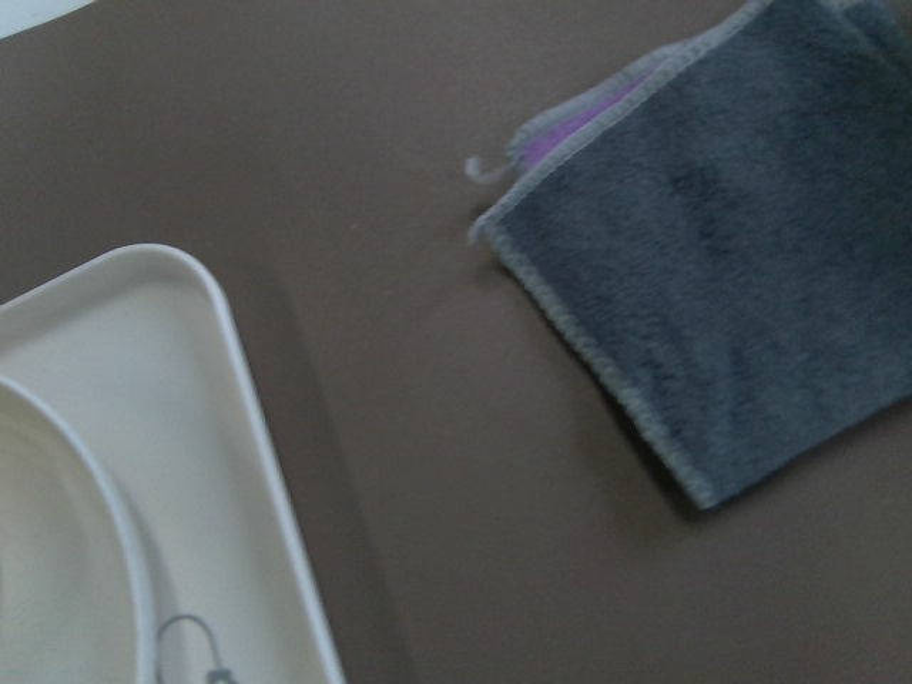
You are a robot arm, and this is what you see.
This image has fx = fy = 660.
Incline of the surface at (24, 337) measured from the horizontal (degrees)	9
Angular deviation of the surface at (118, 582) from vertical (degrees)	79
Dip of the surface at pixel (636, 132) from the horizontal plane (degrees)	3
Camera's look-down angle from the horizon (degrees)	72
